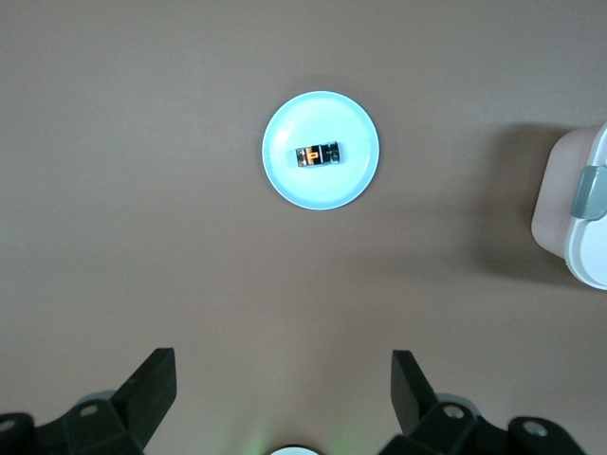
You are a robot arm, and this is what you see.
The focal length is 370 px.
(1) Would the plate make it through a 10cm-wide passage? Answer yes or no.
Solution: no
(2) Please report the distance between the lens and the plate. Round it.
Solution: I'd say 61cm.
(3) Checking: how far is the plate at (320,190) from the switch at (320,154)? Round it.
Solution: Just about 6cm.
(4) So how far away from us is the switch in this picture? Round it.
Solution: Depth: 57cm.
